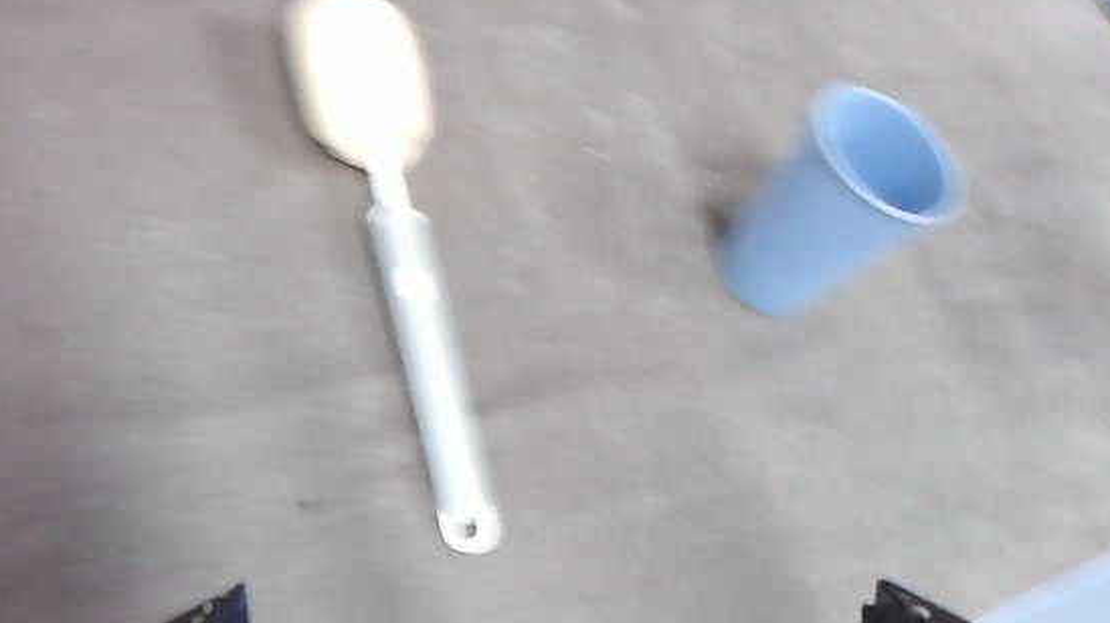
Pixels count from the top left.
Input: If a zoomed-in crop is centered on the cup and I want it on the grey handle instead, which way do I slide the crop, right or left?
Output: left
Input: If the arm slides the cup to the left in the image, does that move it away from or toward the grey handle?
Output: toward
